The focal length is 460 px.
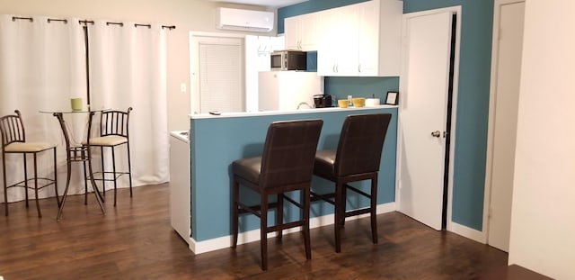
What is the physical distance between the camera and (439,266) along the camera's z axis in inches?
135

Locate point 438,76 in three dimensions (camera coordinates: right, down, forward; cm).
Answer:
(132, -55, 404)

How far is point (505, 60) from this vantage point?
353cm

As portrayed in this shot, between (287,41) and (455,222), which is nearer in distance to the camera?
(455,222)

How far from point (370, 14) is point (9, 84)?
148 inches

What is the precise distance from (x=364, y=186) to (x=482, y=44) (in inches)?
65.3

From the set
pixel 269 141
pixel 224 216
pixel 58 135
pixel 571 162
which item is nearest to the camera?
pixel 571 162

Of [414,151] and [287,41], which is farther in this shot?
[287,41]

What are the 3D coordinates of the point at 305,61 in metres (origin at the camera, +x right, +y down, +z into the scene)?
(0.21, -0.94, 5.61)

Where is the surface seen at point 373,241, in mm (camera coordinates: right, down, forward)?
(714, 845, 3867)

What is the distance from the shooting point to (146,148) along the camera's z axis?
5.73m

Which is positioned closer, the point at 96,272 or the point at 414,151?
the point at 96,272

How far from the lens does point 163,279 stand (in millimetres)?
3172

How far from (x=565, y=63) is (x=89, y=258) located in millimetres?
3339

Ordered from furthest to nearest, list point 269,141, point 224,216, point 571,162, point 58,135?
point 58,135 → point 224,216 → point 269,141 → point 571,162

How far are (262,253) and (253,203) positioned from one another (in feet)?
2.09

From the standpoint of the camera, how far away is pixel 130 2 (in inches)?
218

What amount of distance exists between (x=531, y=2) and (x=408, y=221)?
252cm

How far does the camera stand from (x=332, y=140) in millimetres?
4254

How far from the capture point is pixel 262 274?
3.27 m

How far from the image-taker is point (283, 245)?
3.81 metres

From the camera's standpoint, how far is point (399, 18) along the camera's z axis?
4.46m

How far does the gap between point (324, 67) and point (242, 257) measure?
8.12 ft
